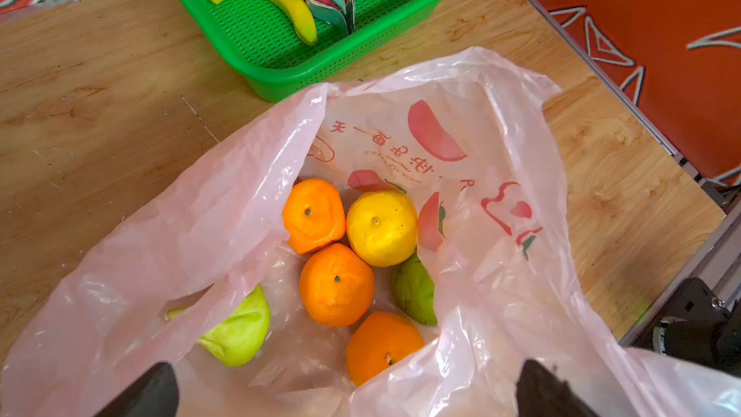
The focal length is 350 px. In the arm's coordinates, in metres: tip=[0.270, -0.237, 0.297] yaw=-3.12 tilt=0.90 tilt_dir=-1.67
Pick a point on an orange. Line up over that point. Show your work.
Orange: pixel (338, 278)
Going straight down, the gripper lands at: (298, 358)
Error right in the picture ≈ 0.032 m
Error up in the picture ≈ 0.065 m
Picture right, in the arm's axes = (cos(yaw), sin(yaw)) = (cos(-3.12), sin(-3.12)) = (-1.000, -0.022)
Picture up, in the arm's axes = (-sin(yaw), cos(yaw)) = (0.022, -1.000)
Move = error right × picture right + error up × picture up = 0.032 × (-1.000, -0.022) + 0.065 × (0.022, -1.000) = (-0.031, -0.066) m
New position = tip + move = (0.270, -0.237) + (-0.031, -0.066) = (0.239, -0.303) m
Length of the move = √((-0.031)² + (-0.066)²) = 0.073 m
Lined up to begin with (within 0.02 m)? 0.073 ≥ 0.02, so no
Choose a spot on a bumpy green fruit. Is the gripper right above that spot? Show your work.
Bumpy green fruit: pixel (414, 287)
Going straight down, the gripper lands at: (298, 358)
Error right in the picture ≈ 0.106 m
Error up in the picture ≈ 0.059 m
Picture right, in the arm's axes = (cos(yaw), sin(yaw)) = (cos(-3.12), sin(-3.12)) = (-1.000, -0.022)
Picture up, in the arm's axes = (-sin(yaw), cos(yaw)) = (0.022, -1.000)
Move = error right × picture right + error up × picture up = 0.106 × (-1.000, -0.022) + 0.059 × (0.022, -1.000) = (-0.105, -0.061) m
New position = tip + move = (0.270, -0.237) + (-0.105, -0.061) = (0.165, -0.298) m
Length of the move = √((-0.105)² + (-0.061)²) = 0.121 m
Lined up (within 0.02 m)? 0.121 ≥ 0.02, so no
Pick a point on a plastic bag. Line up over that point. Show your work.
Plastic bag: pixel (441, 132)
Going straight down, the gripper lands at: (298, 358)
Error right in the picture ≈ 0.087 m
Error up in the picture ≈ 0.140 m
Picture right, in the arm's axes = (cos(yaw), sin(yaw)) = (cos(-3.12), sin(-3.12)) = (-1.000, -0.022)
Picture up, in the arm's axes = (-sin(yaw), cos(yaw)) = (0.022, -1.000)
Move = error right × picture right + error up × picture up = 0.087 × (-1.000, -0.022) + 0.140 × (0.022, -1.000) = (-0.084, -0.142) m
New position = tip + move = (0.270, -0.237) + (-0.084, -0.142) = (0.186, -0.379) m
Length of the move = √((-0.084)² + (-0.142)²) = 0.165 m
Lined up to begin with (within 0.02 m)? 0.165 ≥ 0.02, so no
